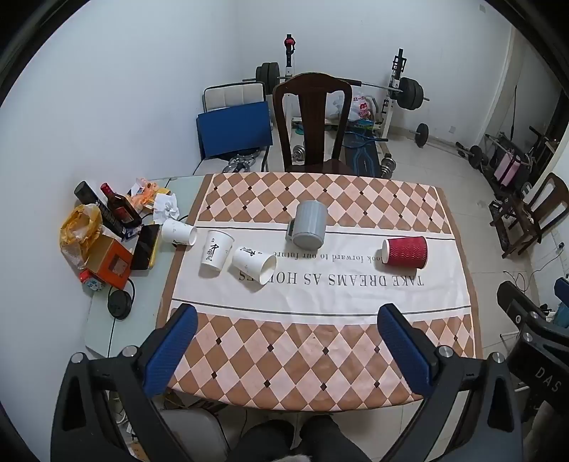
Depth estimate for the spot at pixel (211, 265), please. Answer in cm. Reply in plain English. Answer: 48.4cm.
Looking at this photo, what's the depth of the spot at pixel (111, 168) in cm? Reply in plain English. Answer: The camera is 53.1cm from the spot at pixel (111, 168).
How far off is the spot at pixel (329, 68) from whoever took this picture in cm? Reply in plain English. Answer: Its depth is about 156.7cm.
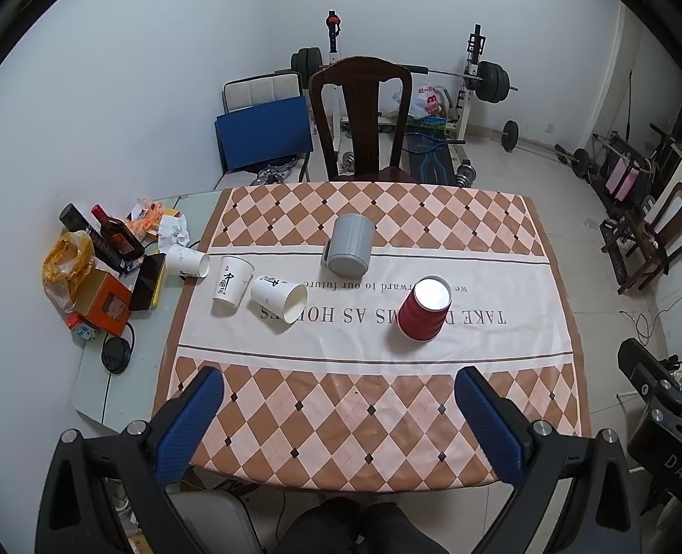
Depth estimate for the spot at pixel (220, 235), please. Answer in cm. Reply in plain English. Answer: 62.1cm.
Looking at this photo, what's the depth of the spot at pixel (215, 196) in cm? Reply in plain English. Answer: The camera is 70.4cm from the spot at pixel (215, 196).
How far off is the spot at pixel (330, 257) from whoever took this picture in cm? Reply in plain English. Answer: Its depth is about 49.5cm.
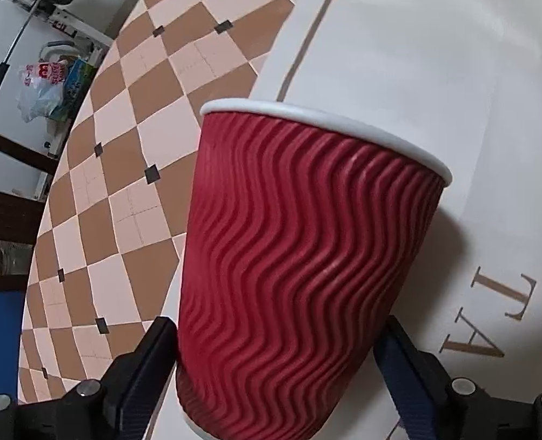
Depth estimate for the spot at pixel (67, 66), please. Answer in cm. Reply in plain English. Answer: 126.6cm.
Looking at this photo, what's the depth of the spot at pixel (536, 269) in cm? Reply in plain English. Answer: The camera is 10.7cm from the spot at pixel (536, 269).
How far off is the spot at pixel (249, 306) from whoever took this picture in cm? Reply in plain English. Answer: Its depth is about 7.9cm.
